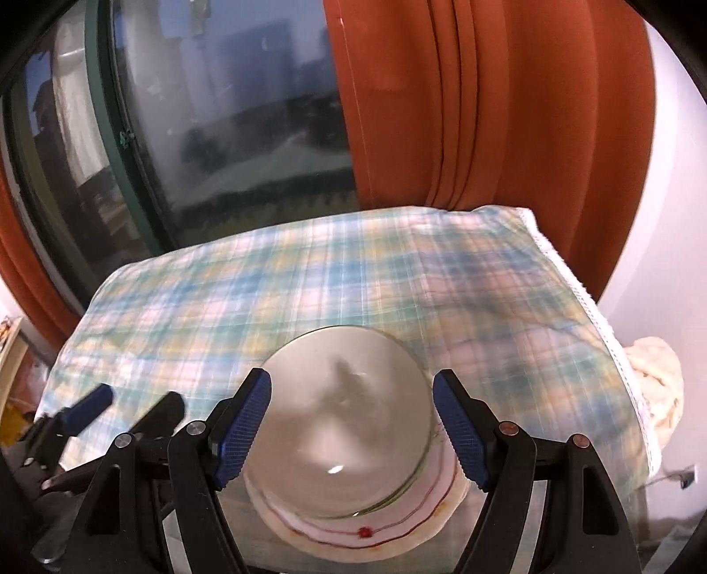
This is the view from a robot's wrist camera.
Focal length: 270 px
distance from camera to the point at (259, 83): 0.47 m
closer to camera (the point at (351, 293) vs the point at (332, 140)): The point at (351, 293)
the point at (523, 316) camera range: 0.32 m
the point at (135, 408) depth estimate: 0.29 m
